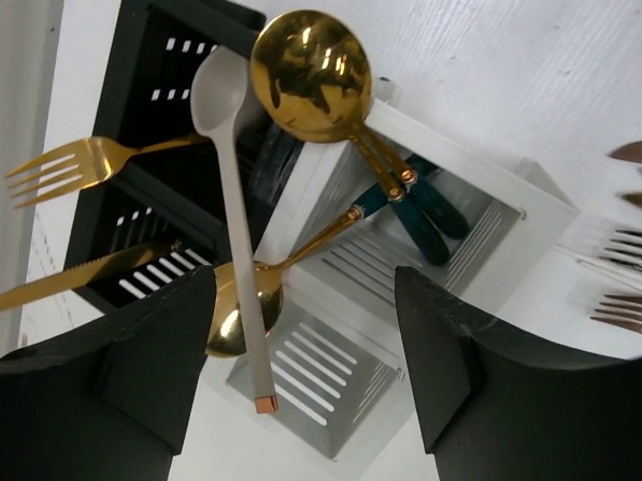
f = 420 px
Operator: Viewing the camera frame correctly, on which side of the gripper is the gold utensil @ (89, 159), left or right?
Robot: left
Operator: If I poke the black holder @ (166, 195) on its right side, will it slide toward the centre of the photo?
Robot: no
Operator: If I poke the black holder @ (166, 195) on its left side, will it slide toward the centre of the photo?
Robot: yes
